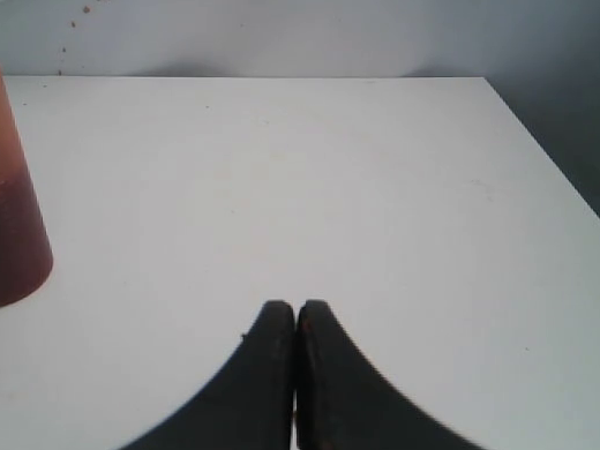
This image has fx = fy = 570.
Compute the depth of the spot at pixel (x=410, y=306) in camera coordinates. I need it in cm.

37.8

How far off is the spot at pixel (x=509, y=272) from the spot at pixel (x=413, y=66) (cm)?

37.7

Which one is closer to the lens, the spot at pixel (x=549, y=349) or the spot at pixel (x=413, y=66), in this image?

spot at pixel (x=549, y=349)

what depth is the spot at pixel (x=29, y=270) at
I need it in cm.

37.1

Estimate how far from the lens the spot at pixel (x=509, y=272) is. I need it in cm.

40.9

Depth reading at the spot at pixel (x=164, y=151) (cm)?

54.4

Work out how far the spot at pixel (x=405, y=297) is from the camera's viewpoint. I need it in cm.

38.5

